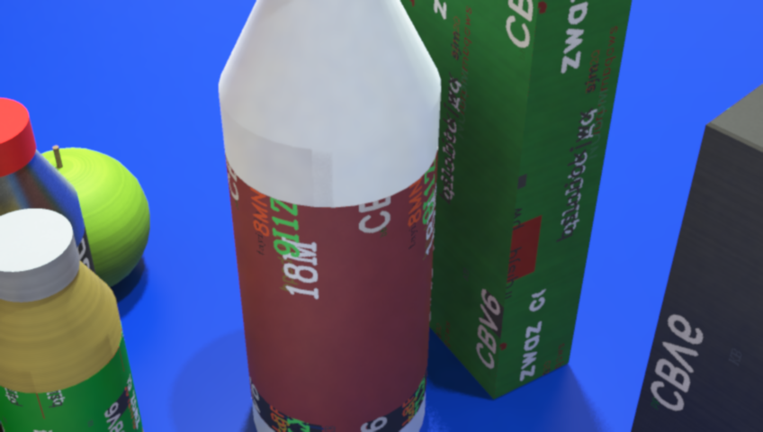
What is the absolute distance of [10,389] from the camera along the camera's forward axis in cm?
35.0

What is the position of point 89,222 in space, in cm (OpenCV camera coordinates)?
(-12.0, 0.3, 44.2)

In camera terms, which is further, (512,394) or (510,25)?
(512,394)

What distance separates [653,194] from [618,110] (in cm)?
7.5

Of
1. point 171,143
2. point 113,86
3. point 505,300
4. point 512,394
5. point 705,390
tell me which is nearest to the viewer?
point 705,390

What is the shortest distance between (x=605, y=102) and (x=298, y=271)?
0.119 metres

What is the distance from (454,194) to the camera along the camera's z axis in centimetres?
40.5

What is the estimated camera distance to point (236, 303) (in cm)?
47.7

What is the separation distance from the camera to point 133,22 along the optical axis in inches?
26.13

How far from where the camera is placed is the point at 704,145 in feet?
0.956

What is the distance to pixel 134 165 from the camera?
1.815 feet

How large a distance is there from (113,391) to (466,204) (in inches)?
5.60

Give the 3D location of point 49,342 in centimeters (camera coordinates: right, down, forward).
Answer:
(-10.5, 4.0, 34.1)

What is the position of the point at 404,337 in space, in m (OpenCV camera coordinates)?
(0.008, 0.042, 0.373)

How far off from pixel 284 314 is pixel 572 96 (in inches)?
4.67

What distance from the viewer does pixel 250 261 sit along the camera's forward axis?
35.3cm

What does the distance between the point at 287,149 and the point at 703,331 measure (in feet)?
0.445

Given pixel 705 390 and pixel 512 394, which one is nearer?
pixel 705 390

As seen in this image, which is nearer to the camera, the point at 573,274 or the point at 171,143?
the point at 573,274

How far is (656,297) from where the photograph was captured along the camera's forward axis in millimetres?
481

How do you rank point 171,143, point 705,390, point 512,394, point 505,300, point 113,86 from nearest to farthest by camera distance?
point 705,390
point 505,300
point 512,394
point 171,143
point 113,86

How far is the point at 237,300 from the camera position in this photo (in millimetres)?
478

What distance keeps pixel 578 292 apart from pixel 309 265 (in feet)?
0.432
